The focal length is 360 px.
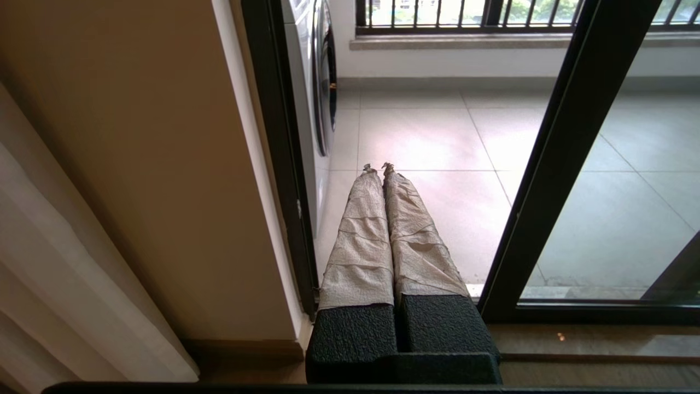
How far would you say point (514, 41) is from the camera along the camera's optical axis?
5.946 ft

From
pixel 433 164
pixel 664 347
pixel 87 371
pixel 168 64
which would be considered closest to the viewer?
pixel 168 64

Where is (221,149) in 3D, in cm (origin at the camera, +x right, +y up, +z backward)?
(-17.0, 7.1, -46.6)

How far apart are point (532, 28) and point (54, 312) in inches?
87.50

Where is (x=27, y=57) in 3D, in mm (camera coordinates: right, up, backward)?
(-349, 158, -379)

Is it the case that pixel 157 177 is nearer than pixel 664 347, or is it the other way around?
pixel 157 177

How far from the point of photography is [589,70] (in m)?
0.508

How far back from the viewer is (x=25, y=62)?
38.3 cm

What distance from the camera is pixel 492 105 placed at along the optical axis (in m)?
1.792

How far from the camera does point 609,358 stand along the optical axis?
0.867m

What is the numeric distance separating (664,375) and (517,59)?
156.6 centimetres

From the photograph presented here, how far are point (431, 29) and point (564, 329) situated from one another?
1.601 metres

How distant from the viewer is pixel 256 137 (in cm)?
51.9

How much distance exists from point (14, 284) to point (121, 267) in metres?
0.124

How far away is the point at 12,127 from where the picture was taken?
37.2 cm

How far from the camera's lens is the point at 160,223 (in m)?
0.544

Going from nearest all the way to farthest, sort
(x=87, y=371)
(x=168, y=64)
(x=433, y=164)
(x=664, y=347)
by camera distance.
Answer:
(x=168, y=64) < (x=87, y=371) < (x=664, y=347) < (x=433, y=164)

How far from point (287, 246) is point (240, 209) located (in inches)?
7.52

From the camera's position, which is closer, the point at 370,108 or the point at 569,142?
the point at 569,142

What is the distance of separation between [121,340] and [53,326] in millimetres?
94

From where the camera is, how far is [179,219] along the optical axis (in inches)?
21.31

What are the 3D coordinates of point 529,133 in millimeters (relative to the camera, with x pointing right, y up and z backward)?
(824, 323, -1634)
